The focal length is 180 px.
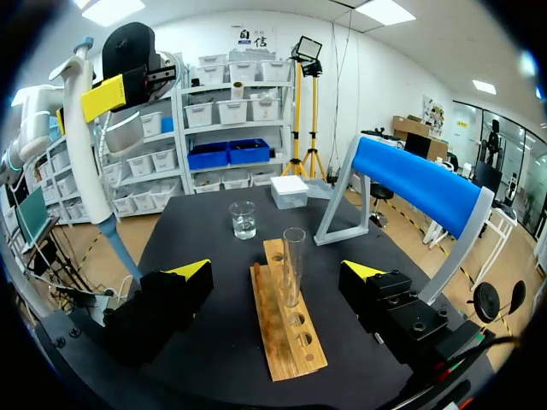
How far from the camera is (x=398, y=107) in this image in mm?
2471

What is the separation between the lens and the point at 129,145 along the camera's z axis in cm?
27.6

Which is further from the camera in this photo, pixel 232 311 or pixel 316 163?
pixel 316 163

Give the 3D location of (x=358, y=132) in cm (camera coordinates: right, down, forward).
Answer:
(130.3, -108.1, 254.8)

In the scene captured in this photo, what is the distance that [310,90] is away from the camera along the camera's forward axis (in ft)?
6.773

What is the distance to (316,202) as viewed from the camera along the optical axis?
627 mm

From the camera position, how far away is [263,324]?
24.6 centimetres

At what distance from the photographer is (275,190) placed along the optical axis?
1.961ft

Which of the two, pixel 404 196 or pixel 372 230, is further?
pixel 372 230

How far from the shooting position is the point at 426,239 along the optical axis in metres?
1.354

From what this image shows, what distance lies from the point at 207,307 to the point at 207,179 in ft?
6.586

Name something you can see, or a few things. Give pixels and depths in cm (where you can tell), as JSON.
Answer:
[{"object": "white tip box", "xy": [290, 192], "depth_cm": 57.0}, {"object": "rack", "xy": [286, 328], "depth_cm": 18.1}, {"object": "clear test tube", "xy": [292, 260]}, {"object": "beaker", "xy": [244, 219]}]

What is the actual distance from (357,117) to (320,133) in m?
0.731

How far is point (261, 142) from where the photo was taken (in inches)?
82.22

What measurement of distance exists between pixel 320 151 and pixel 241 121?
134.9 cm

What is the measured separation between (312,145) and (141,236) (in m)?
2.201

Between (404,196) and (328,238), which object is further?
(328,238)

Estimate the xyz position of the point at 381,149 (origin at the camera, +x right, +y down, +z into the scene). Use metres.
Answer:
(0.184, -0.089, 0.272)
